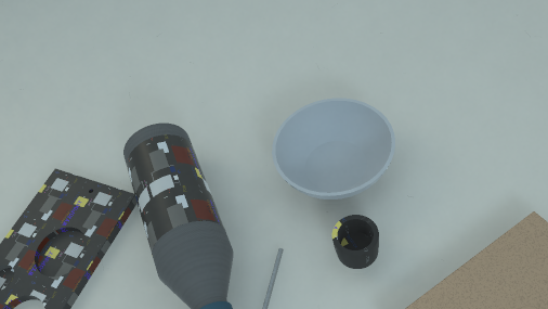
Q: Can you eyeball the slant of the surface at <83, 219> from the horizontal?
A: 0 degrees.
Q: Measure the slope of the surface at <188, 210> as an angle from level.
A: 22 degrees.
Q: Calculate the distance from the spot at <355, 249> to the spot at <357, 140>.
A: 4.3 inches.
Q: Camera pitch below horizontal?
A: 51 degrees.
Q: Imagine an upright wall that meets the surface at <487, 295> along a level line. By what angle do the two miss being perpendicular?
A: 0 degrees.
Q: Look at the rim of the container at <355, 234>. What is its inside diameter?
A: 1.1 inches.
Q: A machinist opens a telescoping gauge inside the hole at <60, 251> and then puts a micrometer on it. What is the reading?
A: 2.0 inches.
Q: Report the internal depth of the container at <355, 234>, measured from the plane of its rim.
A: 0.8 inches.
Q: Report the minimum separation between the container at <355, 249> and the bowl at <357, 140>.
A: 0.7 inches.
